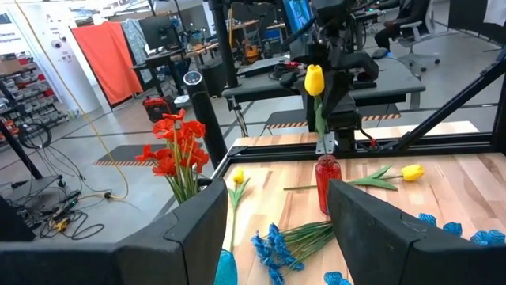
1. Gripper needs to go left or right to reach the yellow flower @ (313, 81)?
The yellow flower @ (313, 81)? right.
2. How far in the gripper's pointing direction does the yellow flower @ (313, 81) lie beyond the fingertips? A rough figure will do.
Estimated 30 centimetres.
